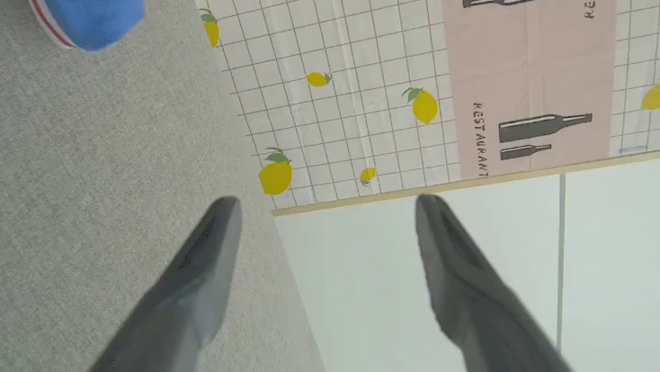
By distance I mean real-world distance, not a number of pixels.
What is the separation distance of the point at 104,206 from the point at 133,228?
2.2cm

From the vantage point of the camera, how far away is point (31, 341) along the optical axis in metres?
0.153

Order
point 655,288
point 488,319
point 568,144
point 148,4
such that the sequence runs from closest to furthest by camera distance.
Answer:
point 488,319 < point 148,4 < point 568,144 < point 655,288

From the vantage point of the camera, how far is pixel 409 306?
4.650ft

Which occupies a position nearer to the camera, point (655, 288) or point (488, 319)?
point (488, 319)

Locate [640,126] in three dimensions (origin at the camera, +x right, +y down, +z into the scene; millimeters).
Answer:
(635, -122, 908)

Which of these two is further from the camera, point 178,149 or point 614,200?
point 614,200

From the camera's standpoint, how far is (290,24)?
33.01 inches

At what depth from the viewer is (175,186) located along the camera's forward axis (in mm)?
264

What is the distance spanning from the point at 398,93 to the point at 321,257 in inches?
24.79

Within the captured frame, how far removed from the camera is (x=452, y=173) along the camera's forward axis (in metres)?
0.976

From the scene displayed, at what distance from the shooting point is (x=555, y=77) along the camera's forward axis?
0.862m

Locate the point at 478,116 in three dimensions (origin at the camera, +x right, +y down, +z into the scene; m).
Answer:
(0.303, -0.143, 0.907)

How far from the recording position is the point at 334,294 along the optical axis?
141.6 cm

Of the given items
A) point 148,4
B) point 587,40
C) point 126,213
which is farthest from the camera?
point 587,40

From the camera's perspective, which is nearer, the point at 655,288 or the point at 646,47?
the point at 646,47

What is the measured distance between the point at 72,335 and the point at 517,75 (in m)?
0.880

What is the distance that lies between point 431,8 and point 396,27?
0.231 feet

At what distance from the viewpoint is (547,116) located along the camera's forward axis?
2.957ft

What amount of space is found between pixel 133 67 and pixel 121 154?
2.20 inches

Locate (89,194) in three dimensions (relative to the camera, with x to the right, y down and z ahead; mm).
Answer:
(-109, 3, 192)

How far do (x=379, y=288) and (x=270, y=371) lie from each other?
105.9cm

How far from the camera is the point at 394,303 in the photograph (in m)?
1.417
